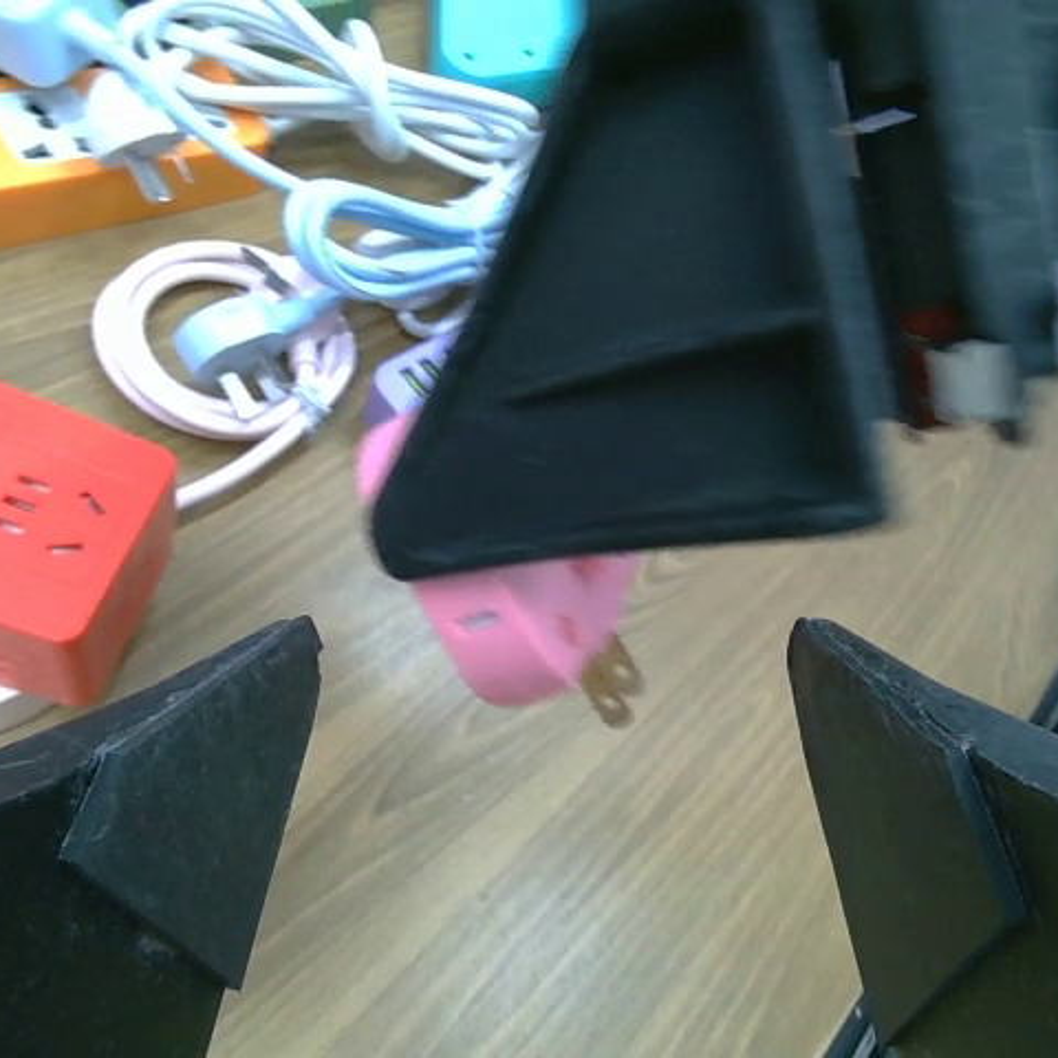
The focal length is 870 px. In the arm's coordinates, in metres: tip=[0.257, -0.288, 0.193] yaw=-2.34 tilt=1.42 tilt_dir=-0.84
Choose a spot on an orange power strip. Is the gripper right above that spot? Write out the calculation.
Orange power strip: at (9, 157)
Going straight down, the gripper lands at: (554, 635)
Gap right in the image: about -0.158 m
Gap up in the image: about 0.215 m
Image right, in the arm's axes = (cos(yaw), sin(yaw)) = (cos(-2.34), sin(-2.34)) = (-0.696, -0.718)
Image up, in the arm's axes = (-sin(yaw), cos(yaw)) = (0.718, -0.696)
Move = gap right * image right + gap up * image up = -0.158 * (-0.696, -0.718) + 0.215 * (0.718, -0.696) = (0.264, -0.036) m
New position = tip + move = (0.257, -0.288) + (0.264, -0.036) = (0.521, -0.324) m
Distance to move = sqrt(0.264^2 + (-0.036)^2) = 0.266 m
Lined up (within 0.02 m)? 0.266 >= 0.02, so no
